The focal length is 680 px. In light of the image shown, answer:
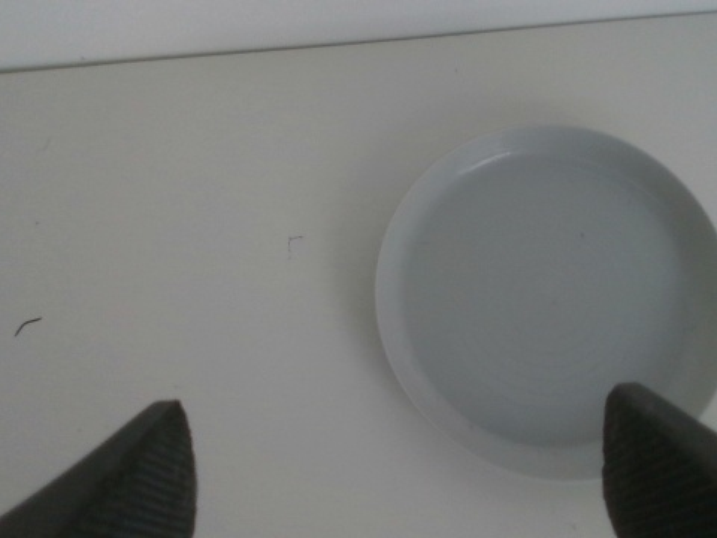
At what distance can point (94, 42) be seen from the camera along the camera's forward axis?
0.401m

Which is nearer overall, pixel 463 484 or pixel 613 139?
pixel 463 484

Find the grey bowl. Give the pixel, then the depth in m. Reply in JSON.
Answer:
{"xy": [557, 296], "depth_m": 0.372}

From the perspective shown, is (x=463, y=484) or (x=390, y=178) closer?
(x=463, y=484)

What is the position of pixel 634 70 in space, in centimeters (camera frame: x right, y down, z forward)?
(17.1, -12.3, 41.6)

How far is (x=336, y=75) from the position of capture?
0.412 metres

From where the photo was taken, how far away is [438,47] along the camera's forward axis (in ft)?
1.362

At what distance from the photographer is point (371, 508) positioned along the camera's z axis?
1.128 ft

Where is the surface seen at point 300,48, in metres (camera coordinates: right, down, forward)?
(-0.035, -0.136, 0.421)

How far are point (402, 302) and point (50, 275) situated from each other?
0.641 ft

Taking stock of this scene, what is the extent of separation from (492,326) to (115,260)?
0.695 feet

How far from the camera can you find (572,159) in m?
0.400

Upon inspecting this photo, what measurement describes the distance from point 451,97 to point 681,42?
14.9 centimetres

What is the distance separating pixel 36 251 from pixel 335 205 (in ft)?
0.553

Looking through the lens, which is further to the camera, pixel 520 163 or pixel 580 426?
pixel 520 163

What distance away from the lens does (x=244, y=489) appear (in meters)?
0.347

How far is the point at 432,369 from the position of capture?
35.8cm

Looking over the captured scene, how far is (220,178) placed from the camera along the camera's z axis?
396 millimetres
